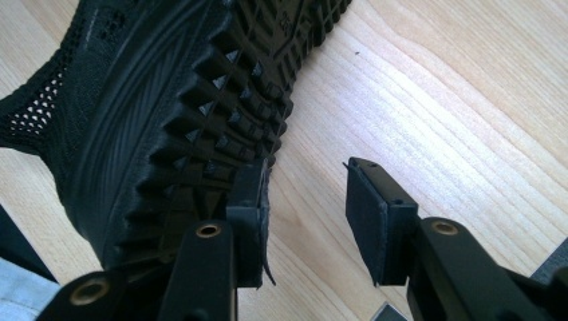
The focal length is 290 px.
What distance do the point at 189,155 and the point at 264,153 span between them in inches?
2.21

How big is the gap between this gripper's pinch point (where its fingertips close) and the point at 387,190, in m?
0.038

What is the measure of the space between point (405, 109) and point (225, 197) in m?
0.120

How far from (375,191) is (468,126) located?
0.122m

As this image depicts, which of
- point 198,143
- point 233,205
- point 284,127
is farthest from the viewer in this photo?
point 284,127

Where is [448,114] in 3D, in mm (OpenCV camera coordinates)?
(95, -27, 168)

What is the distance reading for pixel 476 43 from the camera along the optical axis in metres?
0.174

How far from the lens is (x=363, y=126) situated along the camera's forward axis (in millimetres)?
168

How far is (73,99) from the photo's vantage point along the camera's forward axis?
10.3 cm

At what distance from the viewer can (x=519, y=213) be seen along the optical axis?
0.158m

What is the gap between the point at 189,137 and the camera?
8.9cm

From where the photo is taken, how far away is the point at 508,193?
0.524ft

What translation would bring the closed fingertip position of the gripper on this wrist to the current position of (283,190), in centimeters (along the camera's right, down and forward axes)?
(-0.9, 1.1, 5.2)

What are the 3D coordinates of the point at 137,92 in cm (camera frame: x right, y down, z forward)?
(-4.4, -2.0, 8.7)

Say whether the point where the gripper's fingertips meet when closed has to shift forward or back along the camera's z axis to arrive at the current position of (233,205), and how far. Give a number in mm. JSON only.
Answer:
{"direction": "back", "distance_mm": 41}

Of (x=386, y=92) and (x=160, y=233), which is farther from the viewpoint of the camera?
(x=386, y=92)

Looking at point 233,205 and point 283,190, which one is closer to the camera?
point 233,205

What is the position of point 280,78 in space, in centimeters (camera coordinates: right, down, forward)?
(-0.1, -3.8, 13.5)

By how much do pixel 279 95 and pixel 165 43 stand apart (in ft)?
0.190

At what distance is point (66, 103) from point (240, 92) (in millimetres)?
59

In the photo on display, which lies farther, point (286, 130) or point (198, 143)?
point (286, 130)

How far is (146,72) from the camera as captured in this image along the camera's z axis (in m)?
0.088

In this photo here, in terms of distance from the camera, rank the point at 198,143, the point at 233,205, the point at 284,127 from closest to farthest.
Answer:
the point at 233,205, the point at 198,143, the point at 284,127

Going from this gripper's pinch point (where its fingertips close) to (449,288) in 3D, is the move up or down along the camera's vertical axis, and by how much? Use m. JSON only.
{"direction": "down", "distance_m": 0.017}

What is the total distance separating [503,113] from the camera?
16.7 centimetres

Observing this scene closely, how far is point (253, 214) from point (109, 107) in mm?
59

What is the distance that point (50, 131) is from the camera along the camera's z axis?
12.7cm
